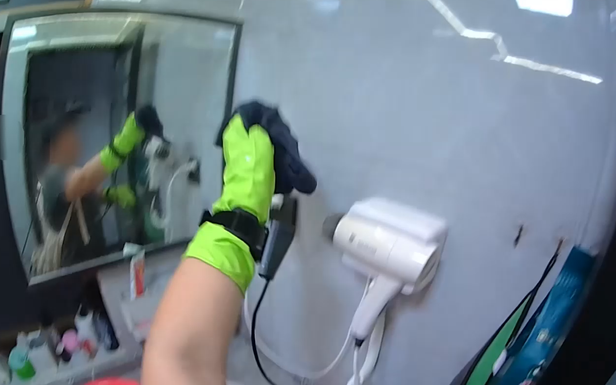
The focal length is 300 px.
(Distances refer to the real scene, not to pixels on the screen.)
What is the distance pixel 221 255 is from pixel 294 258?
35.8 centimetres

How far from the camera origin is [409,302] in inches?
18.34

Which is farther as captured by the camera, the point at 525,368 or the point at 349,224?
the point at 349,224

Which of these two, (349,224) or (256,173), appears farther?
(349,224)

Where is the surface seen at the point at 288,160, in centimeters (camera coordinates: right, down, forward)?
(-2.6, -4.0, 38.5)

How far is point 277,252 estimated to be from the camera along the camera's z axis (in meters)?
0.348

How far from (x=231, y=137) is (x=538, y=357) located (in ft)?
1.602

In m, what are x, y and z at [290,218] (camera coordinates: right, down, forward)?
(-0.037, 0.056, 0.638)

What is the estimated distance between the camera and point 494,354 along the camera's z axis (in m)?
0.327

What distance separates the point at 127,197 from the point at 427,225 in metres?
1.280

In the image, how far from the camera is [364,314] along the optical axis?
435 mm

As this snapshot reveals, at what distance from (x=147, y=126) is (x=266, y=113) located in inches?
29.48

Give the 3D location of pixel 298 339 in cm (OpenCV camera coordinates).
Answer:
(-2.8, 33.3, 62.9)

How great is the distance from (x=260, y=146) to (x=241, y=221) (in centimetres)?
10.2

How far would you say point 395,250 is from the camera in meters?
0.382

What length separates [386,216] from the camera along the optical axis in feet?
1.363

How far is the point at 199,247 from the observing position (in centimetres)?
29.6

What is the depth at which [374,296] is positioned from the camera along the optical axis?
42.1 cm

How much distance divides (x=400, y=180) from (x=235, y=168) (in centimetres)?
24.8

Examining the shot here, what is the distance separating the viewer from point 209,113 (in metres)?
0.842
